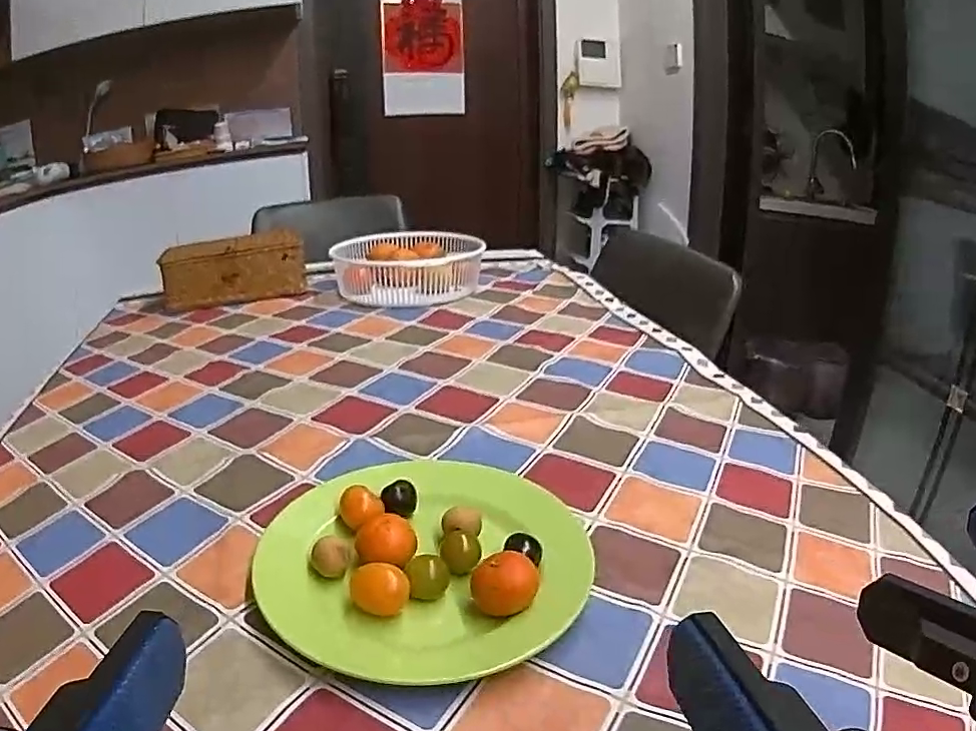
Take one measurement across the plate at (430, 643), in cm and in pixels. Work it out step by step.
Real size ≈ 21.6 cm
Opposite edges: (252, 573), (593, 573)
Apparent size = 593 - 252 = 341 px
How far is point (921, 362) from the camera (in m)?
1.110
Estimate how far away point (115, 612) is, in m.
0.371
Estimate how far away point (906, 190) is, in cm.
103.1
